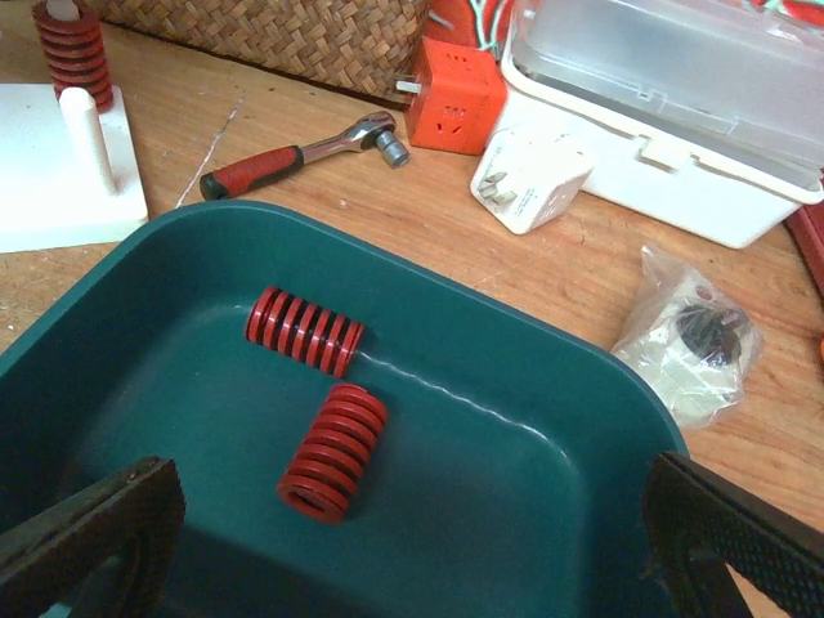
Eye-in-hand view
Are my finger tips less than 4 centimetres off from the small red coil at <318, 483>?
no
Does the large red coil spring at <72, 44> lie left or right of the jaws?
left
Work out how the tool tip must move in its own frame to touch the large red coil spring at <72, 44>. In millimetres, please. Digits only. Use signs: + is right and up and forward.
(-183, 78, 222)
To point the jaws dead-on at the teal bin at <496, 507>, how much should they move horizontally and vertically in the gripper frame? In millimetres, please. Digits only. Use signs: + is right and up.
(39, -118)
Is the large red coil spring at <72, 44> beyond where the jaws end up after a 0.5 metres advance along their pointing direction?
no
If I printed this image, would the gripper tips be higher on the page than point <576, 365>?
no
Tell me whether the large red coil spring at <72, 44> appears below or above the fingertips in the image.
above
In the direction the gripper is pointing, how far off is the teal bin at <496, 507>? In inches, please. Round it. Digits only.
4
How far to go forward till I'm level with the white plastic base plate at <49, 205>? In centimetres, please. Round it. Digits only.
17
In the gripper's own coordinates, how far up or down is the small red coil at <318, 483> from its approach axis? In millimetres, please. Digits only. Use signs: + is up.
-76
